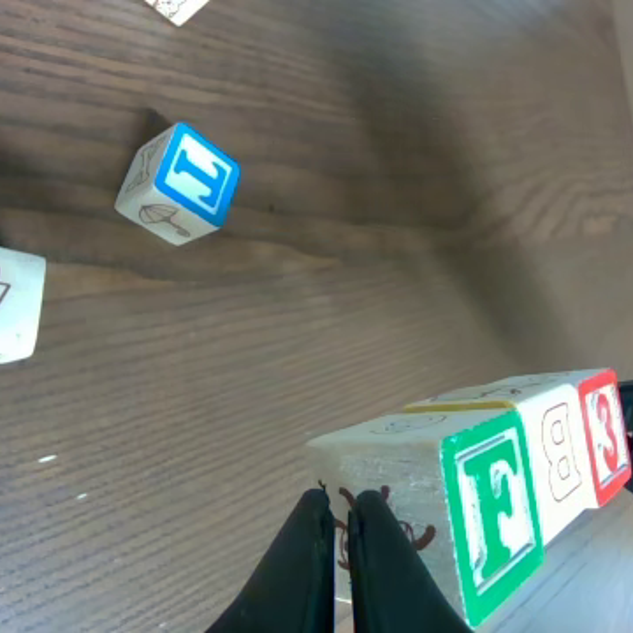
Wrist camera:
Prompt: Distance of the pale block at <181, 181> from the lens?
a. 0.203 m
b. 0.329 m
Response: a.

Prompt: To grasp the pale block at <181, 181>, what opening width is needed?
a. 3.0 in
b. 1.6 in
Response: b.

